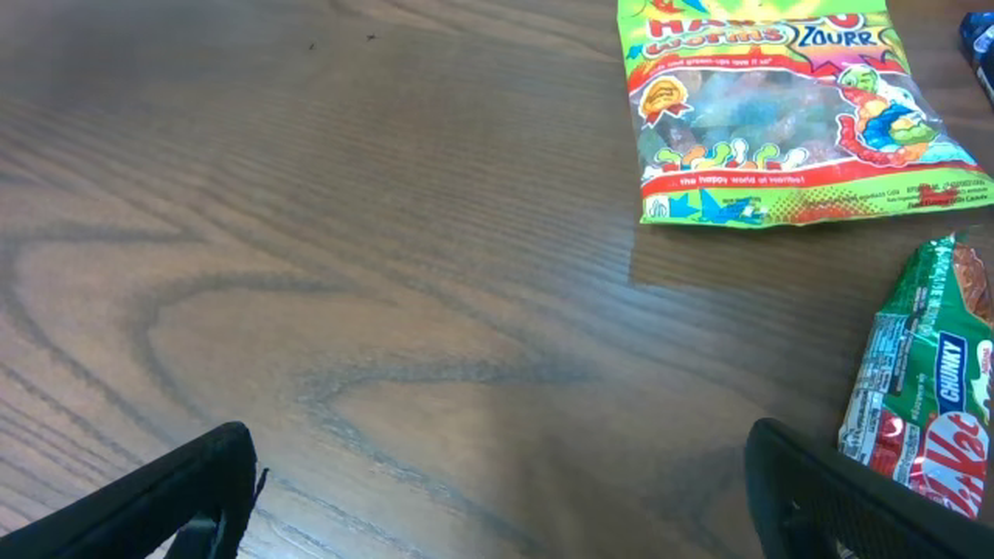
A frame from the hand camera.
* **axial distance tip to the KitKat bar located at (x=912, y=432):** 5.0 centimeters
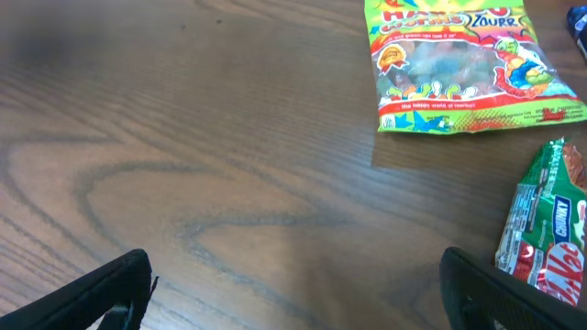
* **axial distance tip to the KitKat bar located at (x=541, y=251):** 5.1 centimeters
